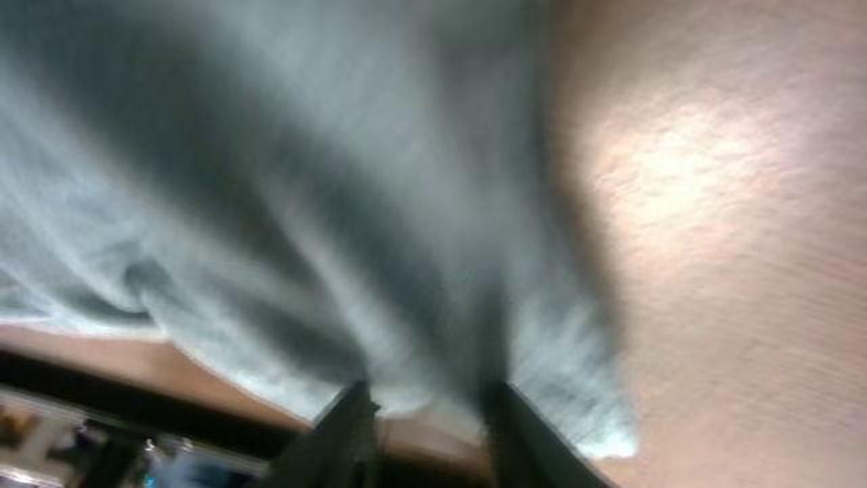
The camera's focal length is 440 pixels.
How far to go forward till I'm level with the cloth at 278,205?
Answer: 1.3 cm
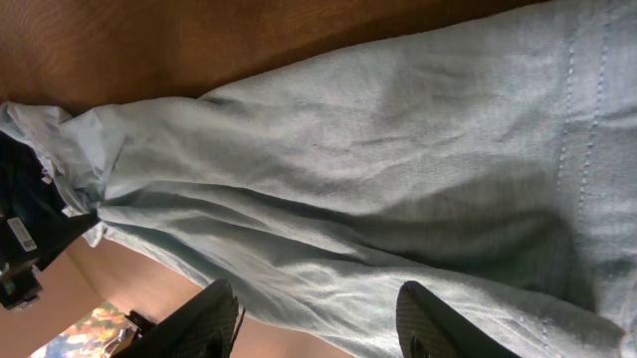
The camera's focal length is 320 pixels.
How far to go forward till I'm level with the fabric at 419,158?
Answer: 5.3 cm
